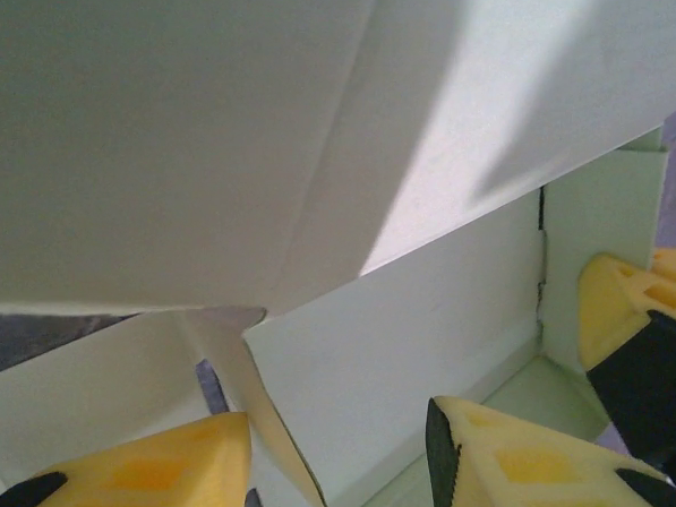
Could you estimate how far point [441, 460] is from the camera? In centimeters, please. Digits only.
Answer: 8.1
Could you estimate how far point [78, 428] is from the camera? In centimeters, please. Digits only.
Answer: 9.3
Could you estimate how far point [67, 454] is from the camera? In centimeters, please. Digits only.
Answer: 9.3
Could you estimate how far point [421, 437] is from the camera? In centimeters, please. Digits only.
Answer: 16.8
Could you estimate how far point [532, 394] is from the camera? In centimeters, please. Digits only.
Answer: 18.6
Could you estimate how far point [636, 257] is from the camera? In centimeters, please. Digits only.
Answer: 15.5
